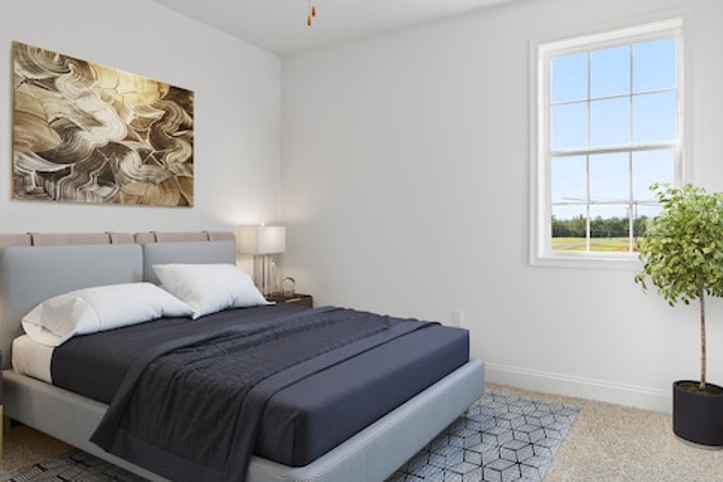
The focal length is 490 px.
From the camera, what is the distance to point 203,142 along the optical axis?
425 cm

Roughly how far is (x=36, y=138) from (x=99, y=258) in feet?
2.75

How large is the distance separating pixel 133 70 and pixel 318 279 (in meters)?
2.28

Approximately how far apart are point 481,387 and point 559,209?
4.87ft

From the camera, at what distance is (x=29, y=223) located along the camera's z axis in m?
3.22

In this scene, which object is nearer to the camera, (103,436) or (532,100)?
(103,436)

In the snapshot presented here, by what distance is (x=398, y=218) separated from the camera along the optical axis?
420 centimetres

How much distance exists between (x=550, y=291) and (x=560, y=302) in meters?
0.10

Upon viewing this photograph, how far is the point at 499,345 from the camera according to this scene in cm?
370

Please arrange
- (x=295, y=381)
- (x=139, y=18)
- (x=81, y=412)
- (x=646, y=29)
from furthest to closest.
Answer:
1. (x=139, y=18)
2. (x=646, y=29)
3. (x=81, y=412)
4. (x=295, y=381)

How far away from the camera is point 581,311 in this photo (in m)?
3.35

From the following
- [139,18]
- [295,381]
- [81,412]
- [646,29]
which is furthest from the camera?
[139,18]

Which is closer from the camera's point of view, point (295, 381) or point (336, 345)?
point (295, 381)

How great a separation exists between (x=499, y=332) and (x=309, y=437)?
2.32 metres

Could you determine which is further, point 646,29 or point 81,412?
point 646,29

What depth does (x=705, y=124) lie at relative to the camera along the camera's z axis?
2.90 m

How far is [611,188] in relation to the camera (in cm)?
337

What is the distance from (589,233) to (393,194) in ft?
5.30

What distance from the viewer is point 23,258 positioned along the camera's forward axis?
2.99 metres

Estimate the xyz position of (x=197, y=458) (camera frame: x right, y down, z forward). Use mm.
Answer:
(-614, 827, 1919)

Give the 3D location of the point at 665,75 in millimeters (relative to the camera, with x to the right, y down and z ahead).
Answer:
(2062, -1123, 3154)

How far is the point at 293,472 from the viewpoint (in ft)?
5.59

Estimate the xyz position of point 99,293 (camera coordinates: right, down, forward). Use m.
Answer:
(-1.51, 0.30, 2.96)
